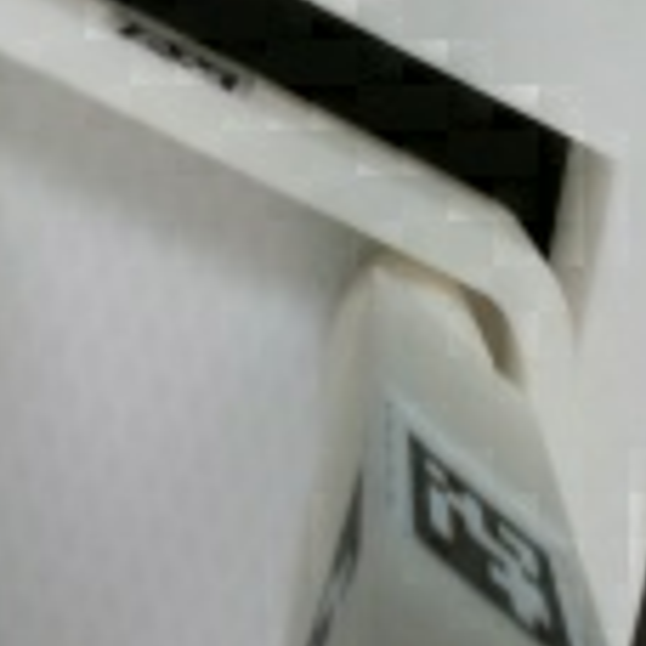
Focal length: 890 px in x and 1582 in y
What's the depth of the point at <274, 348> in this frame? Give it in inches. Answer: 7.3
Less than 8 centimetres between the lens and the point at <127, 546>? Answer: No.
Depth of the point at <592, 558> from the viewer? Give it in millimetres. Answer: 161
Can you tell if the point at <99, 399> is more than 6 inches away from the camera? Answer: Yes.
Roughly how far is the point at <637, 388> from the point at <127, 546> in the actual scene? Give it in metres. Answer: 0.105
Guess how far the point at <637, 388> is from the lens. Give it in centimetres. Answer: 15.7
